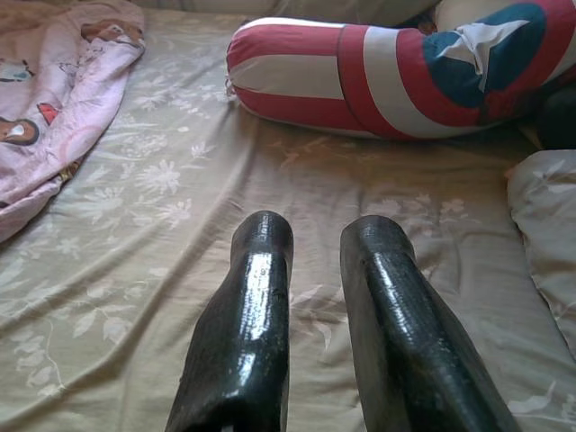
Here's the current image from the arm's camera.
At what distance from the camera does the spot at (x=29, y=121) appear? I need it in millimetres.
690 millimetres

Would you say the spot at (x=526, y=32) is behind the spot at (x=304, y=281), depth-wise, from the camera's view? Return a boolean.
true

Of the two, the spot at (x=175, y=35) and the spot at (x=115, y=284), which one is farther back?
the spot at (x=175, y=35)

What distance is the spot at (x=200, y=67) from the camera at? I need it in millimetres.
959 millimetres

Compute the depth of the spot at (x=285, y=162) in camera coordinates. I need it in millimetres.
689 millimetres

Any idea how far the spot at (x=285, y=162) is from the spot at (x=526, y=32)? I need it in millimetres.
466 millimetres

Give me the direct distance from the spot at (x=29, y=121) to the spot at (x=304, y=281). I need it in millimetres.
625 millimetres

